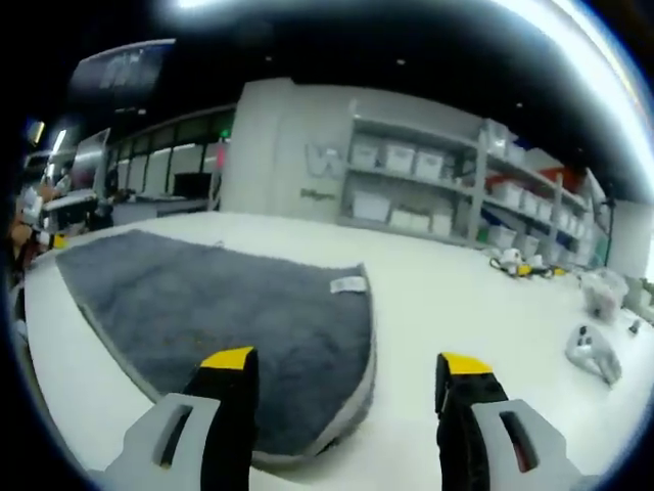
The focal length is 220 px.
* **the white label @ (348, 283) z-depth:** 32 centimeters
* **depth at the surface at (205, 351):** 14 centimeters
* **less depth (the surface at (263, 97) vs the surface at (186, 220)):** the surface at (186, 220)
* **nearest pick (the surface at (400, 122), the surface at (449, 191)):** the surface at (400, 122)
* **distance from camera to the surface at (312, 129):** 275 centimeters
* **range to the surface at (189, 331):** 16 centimeters
